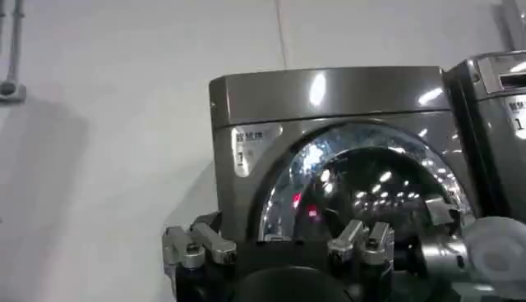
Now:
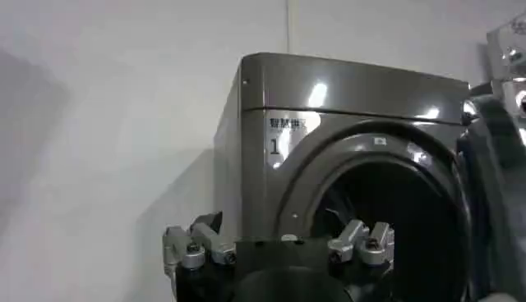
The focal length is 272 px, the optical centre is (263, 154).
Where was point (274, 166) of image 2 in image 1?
[242, 176]
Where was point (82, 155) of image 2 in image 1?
[106, 177]
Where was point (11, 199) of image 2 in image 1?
[54, 221]
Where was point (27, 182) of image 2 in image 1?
[64, 206]
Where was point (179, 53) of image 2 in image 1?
[179, 72]
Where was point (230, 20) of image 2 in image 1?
[223, 32]
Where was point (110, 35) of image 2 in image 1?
[117, 66]
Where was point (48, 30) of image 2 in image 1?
[66, 72]
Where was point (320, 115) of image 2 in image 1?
[281, 124]
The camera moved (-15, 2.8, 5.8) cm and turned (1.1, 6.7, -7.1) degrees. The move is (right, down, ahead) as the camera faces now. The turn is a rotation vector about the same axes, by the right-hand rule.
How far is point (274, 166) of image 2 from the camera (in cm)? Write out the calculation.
In image 1: (242, 176)
Lens distortion: small
Without the rotation = (242, 176) rotated by (-1.1, -6.7, 7.1) degrees = (207, 177)
Parallax in x = 207 - 274 = -67 px
Pixels from centre = 207 - 263 = -56 px
Depth = (focal length * move right - pixels from centre * move ahead) / parallax = (272 * (-15) - (-56) * 5.8) / (-67) = (-4080 - (-324.8)) / (-67) = -3755.2 / (-67) = 56.0 cm
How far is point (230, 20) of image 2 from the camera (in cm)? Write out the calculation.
In image 1: (223, 32)
Lens distortion: small
Without the rotation = (223, 32) rotated by (-1.1, -6.7, 7.1) degrees = (206, 30)
Parallax in x = 206 - 230 = -24 px
Pixels from centre = 206 - 263 = -57 px
Depth = (focal length * move right - pixels from centre * move ahead) / parallax = (272 * (-15) - (-57) * 5.8) / (-24) = (-4080 - (-330.6)) / (-24) = -3749.4 / (-24) = 156.2 cm
